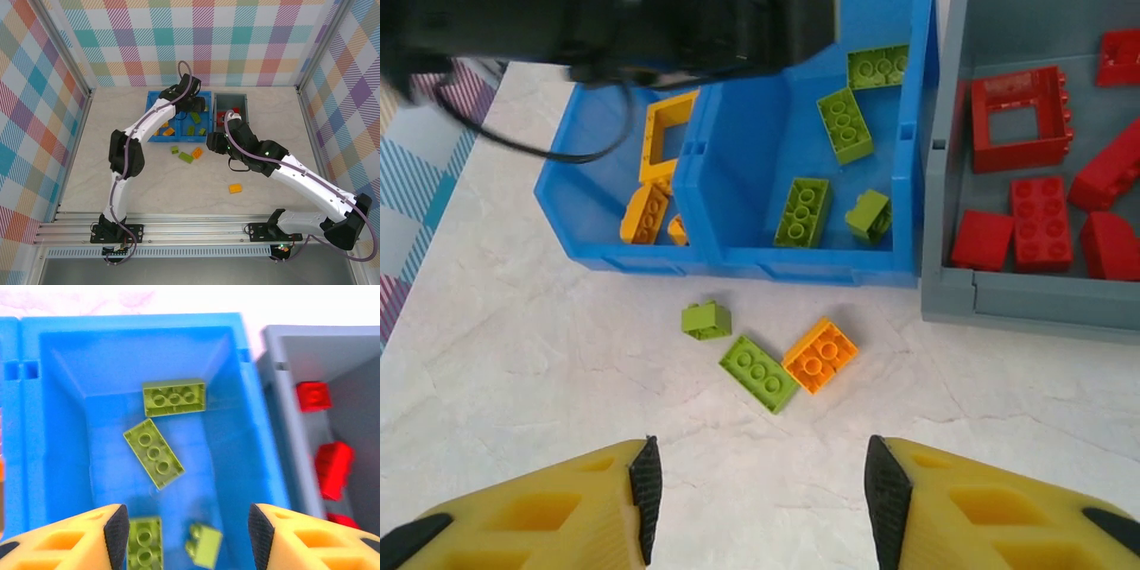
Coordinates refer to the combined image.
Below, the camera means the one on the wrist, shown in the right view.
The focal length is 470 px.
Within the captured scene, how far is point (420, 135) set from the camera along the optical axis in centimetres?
67.1

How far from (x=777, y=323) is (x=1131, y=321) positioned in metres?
0.23

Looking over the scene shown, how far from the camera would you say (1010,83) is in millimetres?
356

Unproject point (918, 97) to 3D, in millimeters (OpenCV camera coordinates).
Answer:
(99, -114, 278)

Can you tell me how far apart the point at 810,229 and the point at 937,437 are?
7.21 inches

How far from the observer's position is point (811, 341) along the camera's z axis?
33.0cm

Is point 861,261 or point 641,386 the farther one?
point 641,386

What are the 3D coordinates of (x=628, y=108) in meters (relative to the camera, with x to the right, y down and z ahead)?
(-0.128, -0.181, 0.472)

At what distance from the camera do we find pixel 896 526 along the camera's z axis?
0.07 m

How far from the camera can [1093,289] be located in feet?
0.83

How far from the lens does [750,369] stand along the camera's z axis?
366 mm

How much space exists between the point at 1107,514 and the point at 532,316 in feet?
1.71

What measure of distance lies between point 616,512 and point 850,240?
0.34 meters

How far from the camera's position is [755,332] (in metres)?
0.39

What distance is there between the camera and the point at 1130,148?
296mm

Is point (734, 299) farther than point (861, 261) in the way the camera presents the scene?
Yes

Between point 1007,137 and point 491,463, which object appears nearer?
point 1007,137
